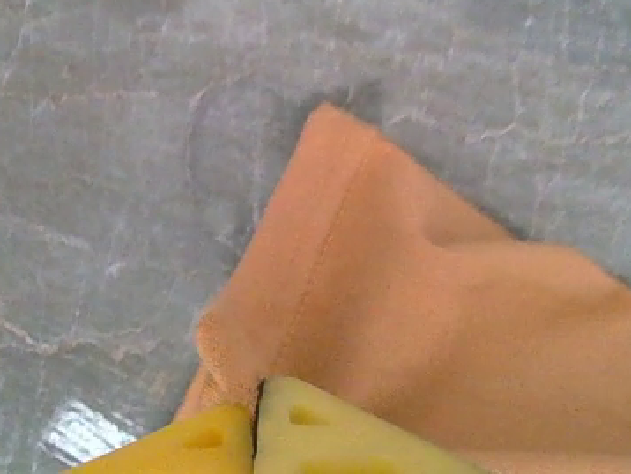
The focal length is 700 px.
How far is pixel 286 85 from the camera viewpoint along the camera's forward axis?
18.4 cm

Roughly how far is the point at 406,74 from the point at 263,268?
6.4 centimetres

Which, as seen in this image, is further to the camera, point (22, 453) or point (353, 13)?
point (22, 453)

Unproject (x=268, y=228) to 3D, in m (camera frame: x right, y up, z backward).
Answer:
(-0.013, 0.003, -0.189)

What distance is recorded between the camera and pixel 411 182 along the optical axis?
185 millimetres

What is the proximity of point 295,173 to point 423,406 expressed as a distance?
0.070 meters

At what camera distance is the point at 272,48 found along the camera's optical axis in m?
0.183

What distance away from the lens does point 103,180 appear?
18.9 centimetres

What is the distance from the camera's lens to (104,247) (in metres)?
0.192

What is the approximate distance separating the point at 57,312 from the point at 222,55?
0.087 metres

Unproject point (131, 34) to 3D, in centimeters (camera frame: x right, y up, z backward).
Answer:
(-5.1, 5.6, -18.3)

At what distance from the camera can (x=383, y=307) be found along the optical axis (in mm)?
189

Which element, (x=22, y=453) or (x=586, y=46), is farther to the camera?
(x=22, y=453)

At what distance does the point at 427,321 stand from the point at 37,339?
0.110 metres

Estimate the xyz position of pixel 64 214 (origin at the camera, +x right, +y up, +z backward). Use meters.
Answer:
(-0.071, 0.006, -0.191)

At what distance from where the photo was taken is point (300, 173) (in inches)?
7.33

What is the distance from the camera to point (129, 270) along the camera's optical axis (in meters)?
0.193

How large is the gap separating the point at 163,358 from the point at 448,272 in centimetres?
8.2

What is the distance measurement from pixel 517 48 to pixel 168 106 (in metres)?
0.094

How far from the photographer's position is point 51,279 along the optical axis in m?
0.194
